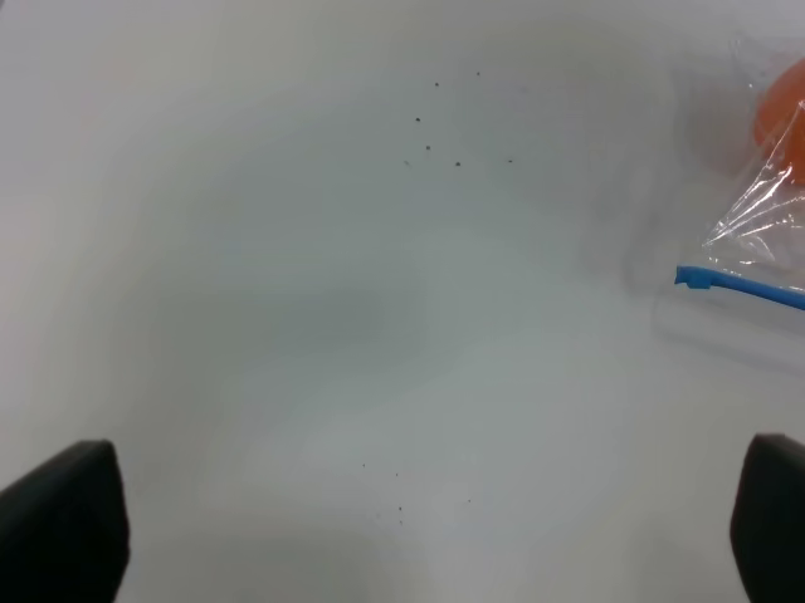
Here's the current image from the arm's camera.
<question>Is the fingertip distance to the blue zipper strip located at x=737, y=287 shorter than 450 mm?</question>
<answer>Yes</answer>
